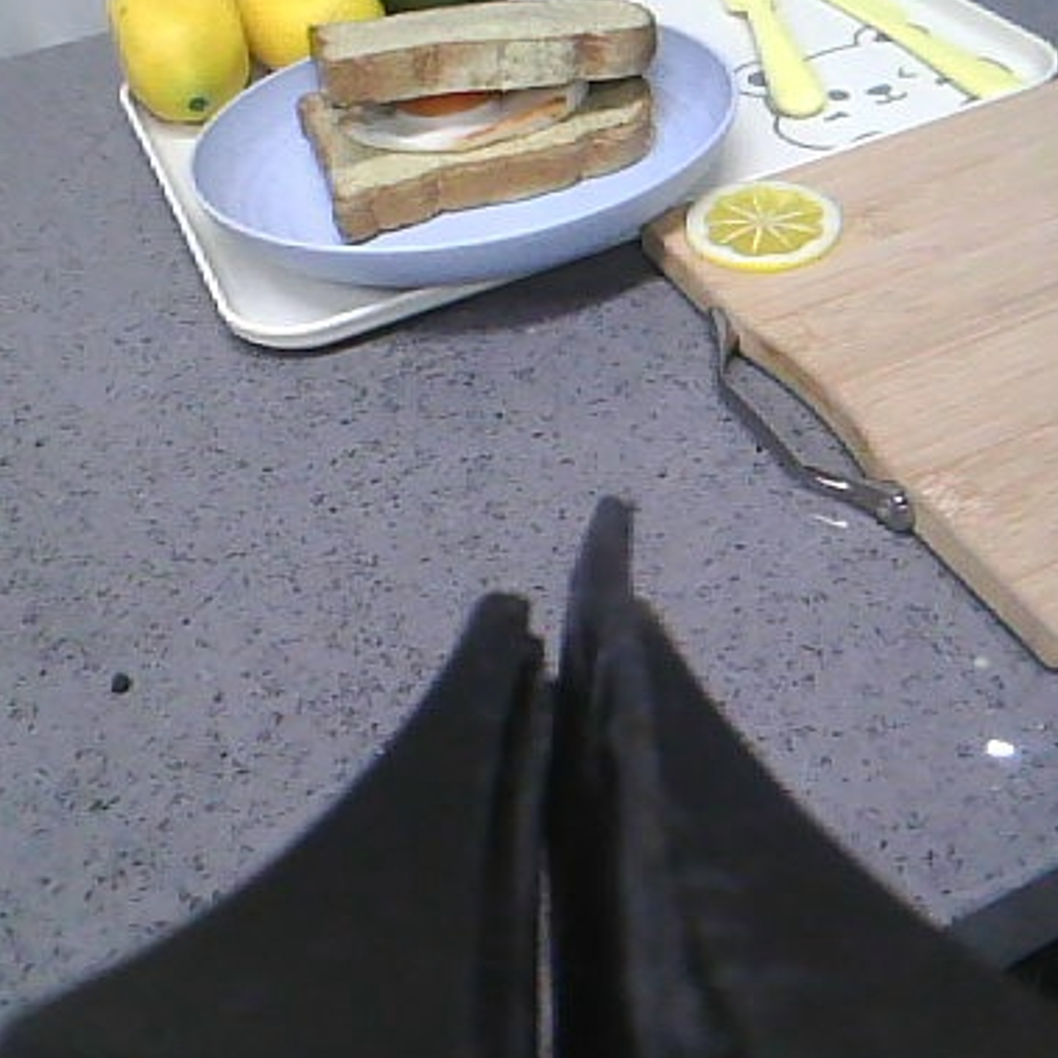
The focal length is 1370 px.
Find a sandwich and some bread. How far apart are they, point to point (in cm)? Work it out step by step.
Sandwich: at (503, 99), depth ≈ 54.5 cm
Bread: at (381, 188), depth ≈ 52.2 cm
Offset in the image plane ≈ 6.0 cm
Depth offset = 54.5 − 52.2 = 2.3 cm
Total distance = √(offset in the image plane² + depth offset²) = √(6.0² + 2.3²) = 6.4 cm
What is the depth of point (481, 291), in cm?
51.7
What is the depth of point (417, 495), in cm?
43.7
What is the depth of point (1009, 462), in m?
0.400
